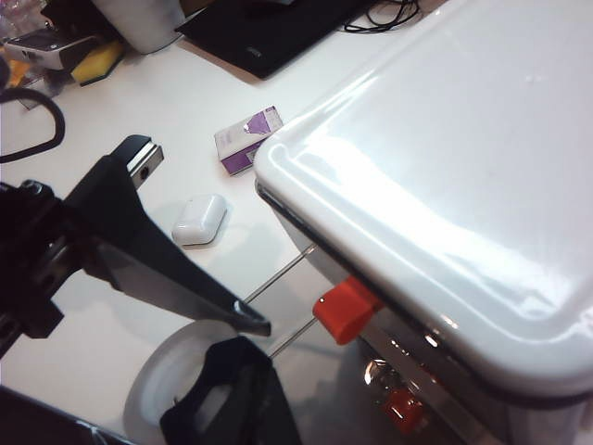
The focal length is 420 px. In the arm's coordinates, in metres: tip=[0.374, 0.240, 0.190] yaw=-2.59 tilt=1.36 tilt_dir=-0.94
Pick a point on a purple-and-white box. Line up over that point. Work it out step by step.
Purple-and-white box: pixel (237, 141)
Spot straight below the gripper: (268, 392)
Gap right in the picture ≈ -0.113 m
Gap up in the picture ≈ 0.330 m
Picture right, in the arm's axes = (cos(yaw), sin(yaw)) = (cos(-2.59), sin(-2.59)) = (-0.852, -0.524)
Picture up, in the arm's axes = (-sin(yaw), cos(yaw)) = (0.524, -0.852)
Move = gap right · picture right + gap up · picture up = -0.113 · (-0.852, -0.524) + 0.330 · (0.524, -0.852) = (0.269, -0.222) m
Goal = tip + move = (0.374, 0.240) + (0.269, -0.222) = (0.643, 0.018) m
Distance to move = √(0.269² + (-0.222)²) = 0.349 m
Lined up to begin with (within 0.02 m)? 0.349 ≥ 0.02, so no
